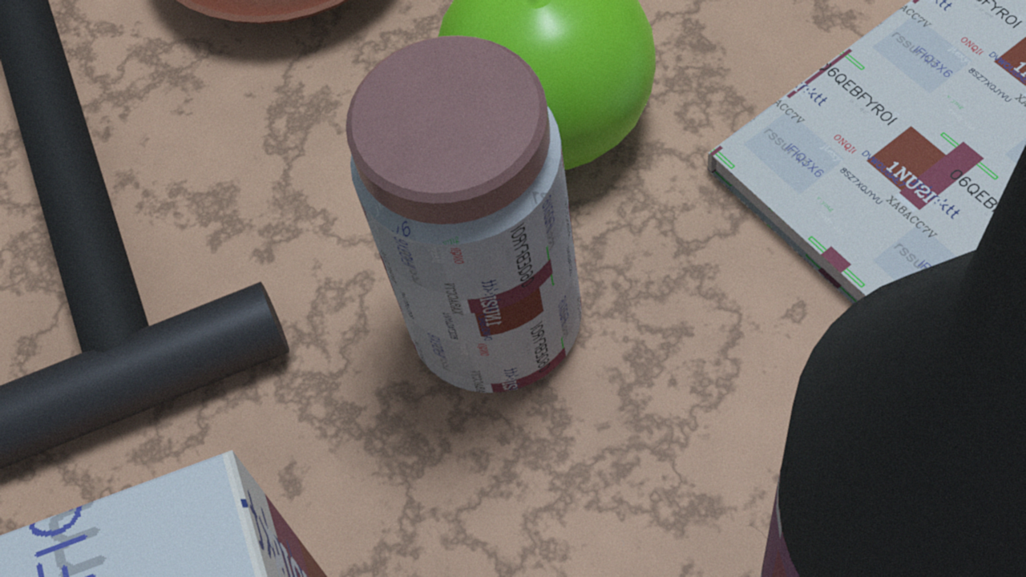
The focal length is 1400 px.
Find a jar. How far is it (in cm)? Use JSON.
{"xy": [469, 209], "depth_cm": 37.7}
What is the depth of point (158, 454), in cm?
48.5
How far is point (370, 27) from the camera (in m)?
0.56
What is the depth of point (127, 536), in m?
0.24
